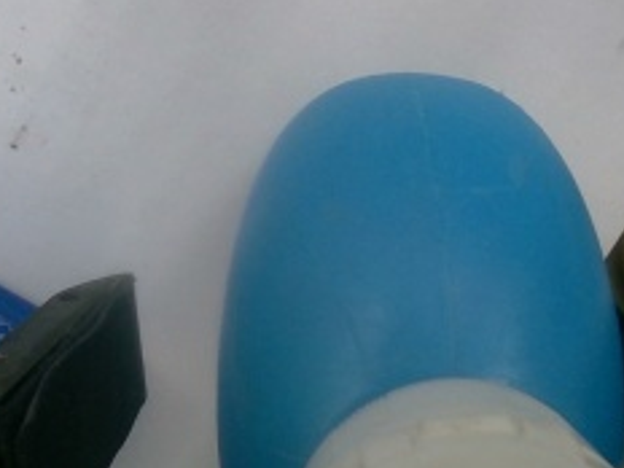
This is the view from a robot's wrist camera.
Question: In this picture, how far from the camera is the surface at [149, 181]?
Answer: 8.9 in

Question: what depth is the surface at [286, 60] at
Answer: 8.7 in

Question: Please compute the straight-line distance between the surface at [149, 181] and the surface at [550, 12].
Answer: 6.4 in

Question: How far back from the lens is the surface at [49, 87]?
Answer: 8.8 in

